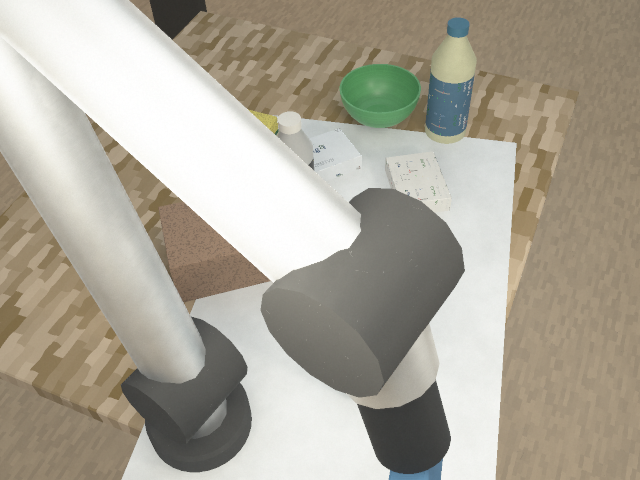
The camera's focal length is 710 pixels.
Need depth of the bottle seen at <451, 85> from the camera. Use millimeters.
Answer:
roughly 1018 mm
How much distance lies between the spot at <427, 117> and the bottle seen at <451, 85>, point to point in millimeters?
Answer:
roughly 86 mm
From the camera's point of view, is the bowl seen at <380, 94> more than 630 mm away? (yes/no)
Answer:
yes
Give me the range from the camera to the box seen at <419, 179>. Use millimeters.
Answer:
roughly 1013 mm
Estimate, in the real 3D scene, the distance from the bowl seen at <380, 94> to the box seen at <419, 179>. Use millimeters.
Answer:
roughly 223 mm
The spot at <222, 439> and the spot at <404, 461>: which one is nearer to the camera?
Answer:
the spot at <404, 461>
